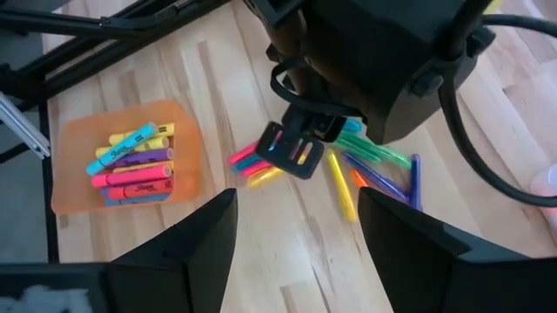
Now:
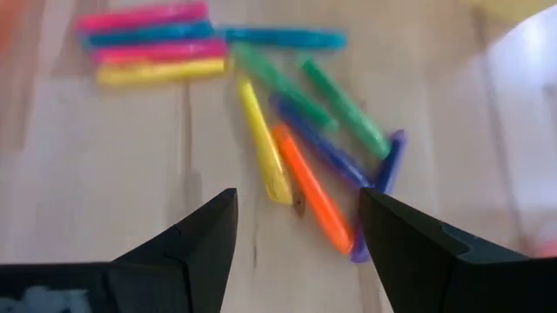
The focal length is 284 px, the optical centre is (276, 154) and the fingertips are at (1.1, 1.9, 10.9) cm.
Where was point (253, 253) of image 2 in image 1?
[358, 252]
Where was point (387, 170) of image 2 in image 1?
[414, 184]
